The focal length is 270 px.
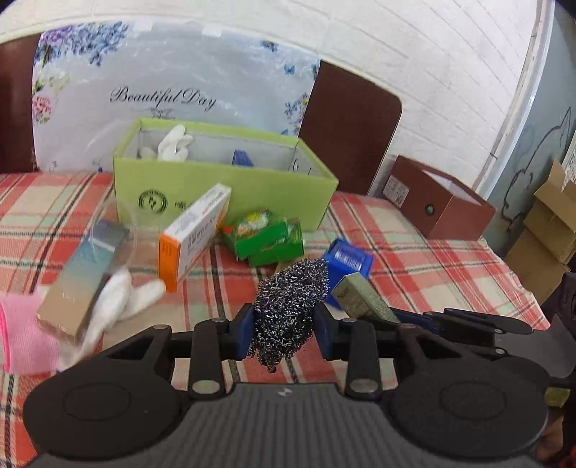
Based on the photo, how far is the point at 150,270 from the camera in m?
0.252

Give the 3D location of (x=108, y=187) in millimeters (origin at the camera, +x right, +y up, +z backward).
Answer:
(-264, 85, -333)

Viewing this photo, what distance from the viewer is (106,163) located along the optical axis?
0.371 metres

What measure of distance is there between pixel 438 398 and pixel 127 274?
0.778 ft

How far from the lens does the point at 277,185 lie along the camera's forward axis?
319mm

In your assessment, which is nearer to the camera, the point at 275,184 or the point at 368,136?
the point at 275,184

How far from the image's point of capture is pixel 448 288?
1.306ft

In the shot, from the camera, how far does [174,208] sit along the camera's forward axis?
0.980 feet

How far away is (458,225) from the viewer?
0.516 meters

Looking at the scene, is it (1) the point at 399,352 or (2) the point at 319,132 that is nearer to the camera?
(1) the point at 399,352

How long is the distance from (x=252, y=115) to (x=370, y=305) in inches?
14.07

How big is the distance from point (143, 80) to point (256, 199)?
0.864 ft

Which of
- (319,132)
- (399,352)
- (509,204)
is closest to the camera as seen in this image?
(399,352)

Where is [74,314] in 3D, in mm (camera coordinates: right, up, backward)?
(-160, -54, -153)

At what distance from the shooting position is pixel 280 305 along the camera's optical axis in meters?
0.146

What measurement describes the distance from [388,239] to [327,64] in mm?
327

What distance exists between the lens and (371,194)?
0.627 meters

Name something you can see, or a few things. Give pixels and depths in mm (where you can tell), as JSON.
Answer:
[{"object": "teal-and-tan box", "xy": [83, 281], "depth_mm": 177}, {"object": "orange-and-white medicine box", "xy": [196, 234], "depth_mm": 244}, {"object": "white glove", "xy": [122, 299], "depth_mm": 183}, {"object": "olive-green box", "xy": [362, 297], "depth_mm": 191}, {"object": "steel wool scourer", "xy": [290, 306], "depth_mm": 145}, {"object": "pink cloth", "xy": [25, 331]}]
